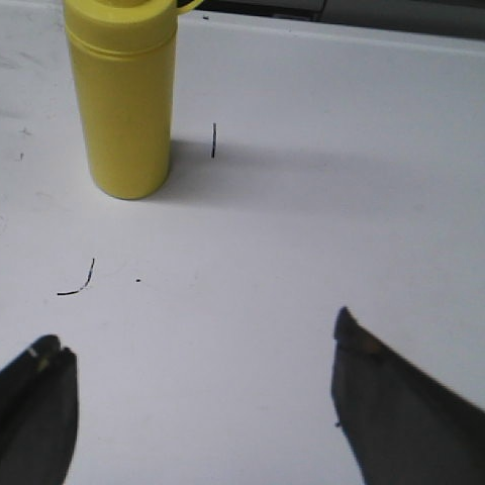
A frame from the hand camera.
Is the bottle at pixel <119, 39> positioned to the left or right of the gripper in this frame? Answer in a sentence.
Measured against the claw, the bottle at pixel <119, 39> lies left.
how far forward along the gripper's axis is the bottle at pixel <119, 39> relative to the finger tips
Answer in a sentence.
Along the gripper's pointing direction, the bottle at pixel <119, 39> lies ahead of the fingertips by 17.8 centimeters.
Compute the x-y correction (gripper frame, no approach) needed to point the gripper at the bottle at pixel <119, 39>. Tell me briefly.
Shift 4.2 centimeters to the left and 7.3 centimeters up.
